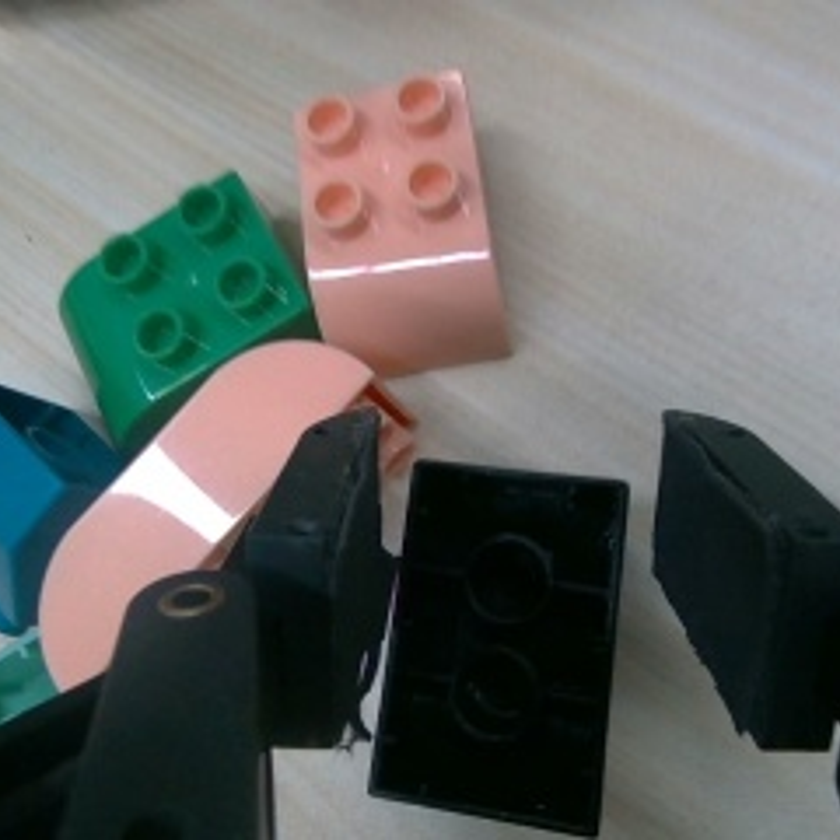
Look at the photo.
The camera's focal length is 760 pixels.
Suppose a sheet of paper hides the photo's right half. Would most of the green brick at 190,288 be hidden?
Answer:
no
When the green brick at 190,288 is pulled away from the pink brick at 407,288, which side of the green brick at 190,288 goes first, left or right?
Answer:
left
